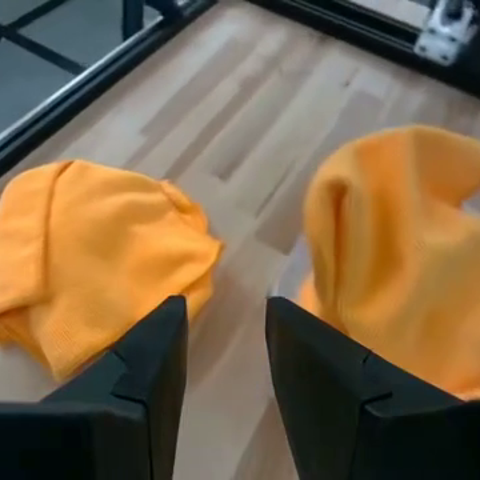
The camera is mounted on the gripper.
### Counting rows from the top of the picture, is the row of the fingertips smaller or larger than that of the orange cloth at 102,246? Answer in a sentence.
The row number is larger for the fingertips.

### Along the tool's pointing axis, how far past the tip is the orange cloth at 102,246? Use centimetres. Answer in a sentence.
The remaining forward travel before the fingers are even with the orange cloth at 102,246 is 22.7 cm.

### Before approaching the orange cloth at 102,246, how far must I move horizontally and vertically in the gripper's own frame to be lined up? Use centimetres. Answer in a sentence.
In the gripper's own frame, pointing the fingers straight at the orange cloth at 102,246 calls for a shift of 8.3 cm left and 6.4 cm down.

